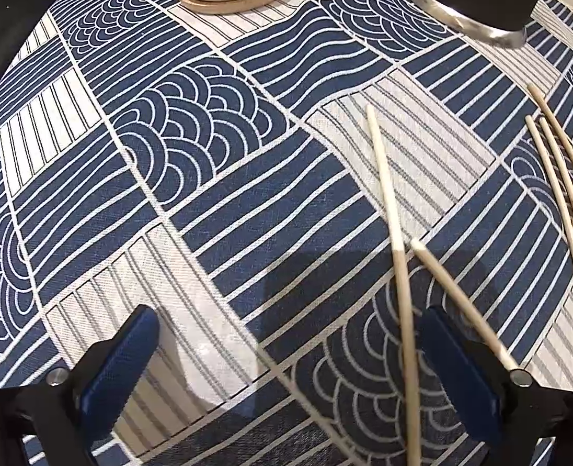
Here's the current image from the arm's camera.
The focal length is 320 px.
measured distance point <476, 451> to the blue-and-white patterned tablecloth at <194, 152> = 7 inches
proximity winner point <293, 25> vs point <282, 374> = point <282, 374>
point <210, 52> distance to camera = 6 inches
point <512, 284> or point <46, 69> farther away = point <46, 69>
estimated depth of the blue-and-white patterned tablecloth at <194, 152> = 5 inches
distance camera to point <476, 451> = 4 inches
